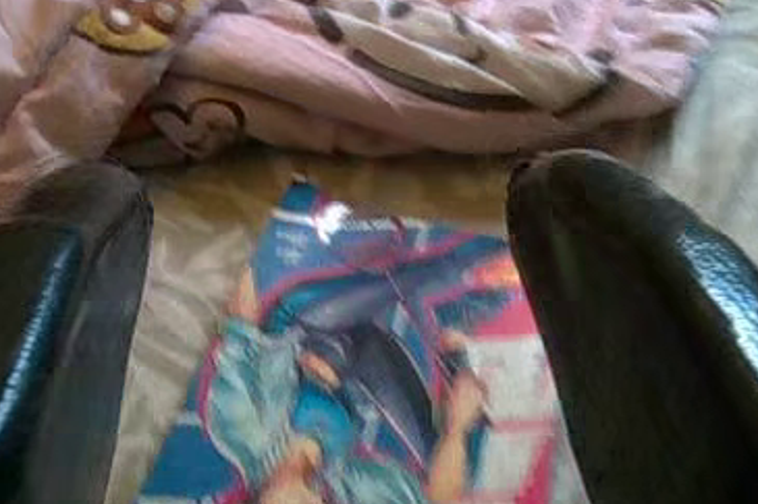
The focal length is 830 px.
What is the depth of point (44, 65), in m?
0.37
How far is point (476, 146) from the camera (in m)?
0.41
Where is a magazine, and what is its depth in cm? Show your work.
Position in the image: (341, 502)
Opposite edges: (193, 381), (547, 487)
Span in pixels = √((547 - 193)² + (487 - 381)²) = 370 px
Real span ≈ 13.2 cm
Distance from the camera = focal length × real span / span in pixels = 830 × 13.2 / 370 = 29.6 cm
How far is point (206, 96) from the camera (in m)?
0.39
